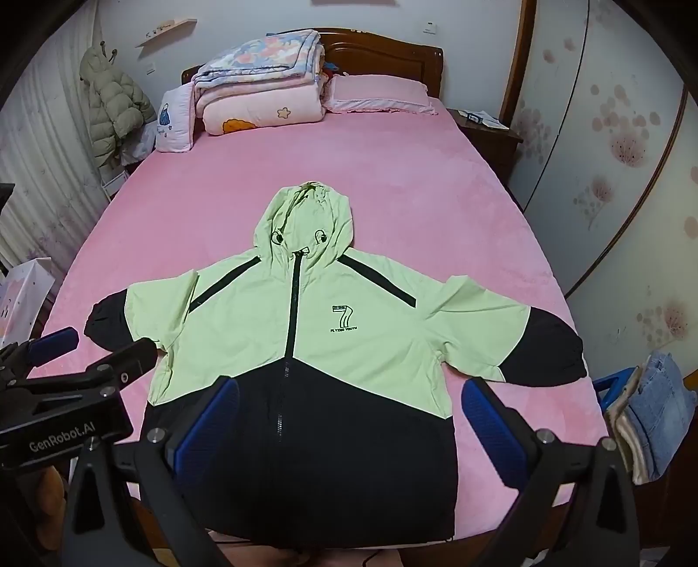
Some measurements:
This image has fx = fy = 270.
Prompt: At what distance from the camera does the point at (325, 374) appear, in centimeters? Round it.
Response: The depth is 45 centimeters.

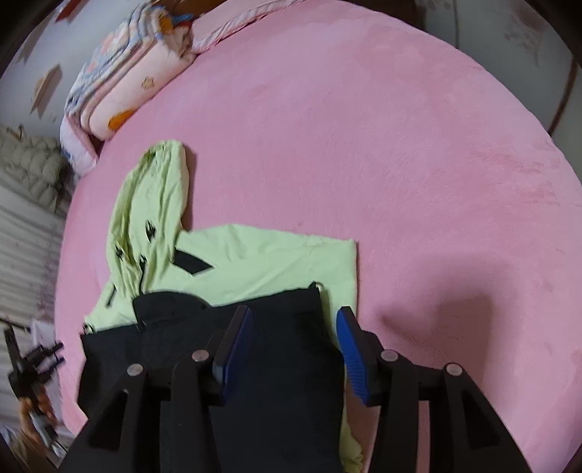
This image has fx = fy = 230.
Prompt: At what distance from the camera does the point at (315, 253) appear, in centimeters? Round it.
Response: The depth is 21 centimeters.

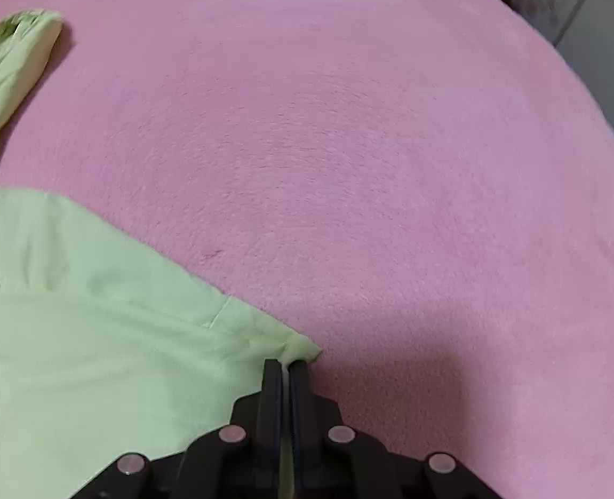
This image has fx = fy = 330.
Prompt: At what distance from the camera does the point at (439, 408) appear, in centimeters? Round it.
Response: The depth is 10 centimeters.

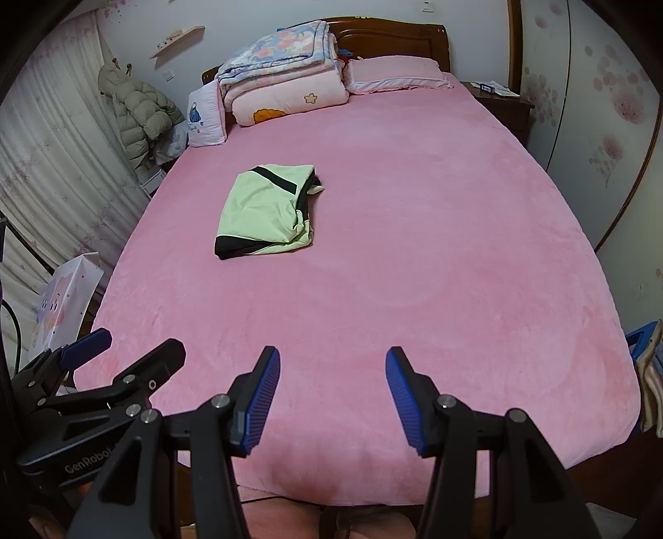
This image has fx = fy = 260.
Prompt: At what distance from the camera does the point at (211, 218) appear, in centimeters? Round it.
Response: The depth is 75 centimeters.

